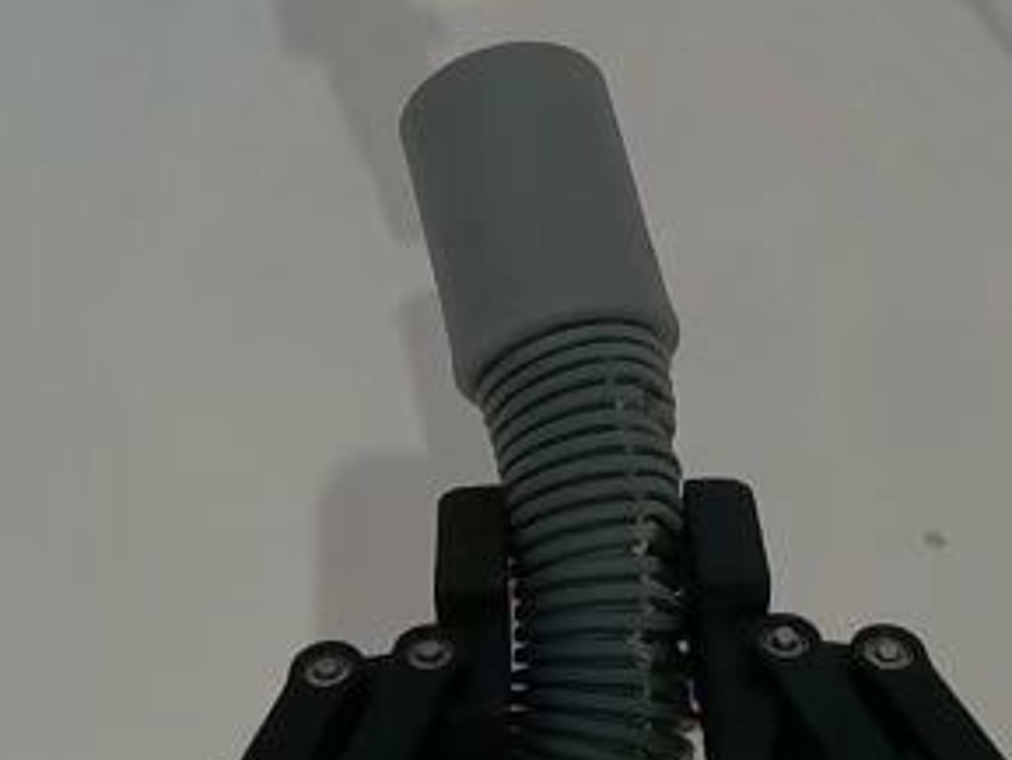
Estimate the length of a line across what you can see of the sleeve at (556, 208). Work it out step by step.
True span: about 2.6 cm
Edges: (429, 240), (636, 189)
Apparent span = sqrt((636 - 429)^2 + (240 - 189)^2) = 213 px
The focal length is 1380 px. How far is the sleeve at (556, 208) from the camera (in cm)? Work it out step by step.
Distance = focal length * true span / apparent span = 1380 * 2.6 / 213 = 16.8 cm
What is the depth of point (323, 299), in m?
0.322
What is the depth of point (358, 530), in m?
0.299
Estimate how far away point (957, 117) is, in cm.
42.5
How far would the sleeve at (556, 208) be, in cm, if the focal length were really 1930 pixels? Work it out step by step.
Distance = focal length * true span / apparent span = 1930 * 2.6 / 213 = 23.6 cm
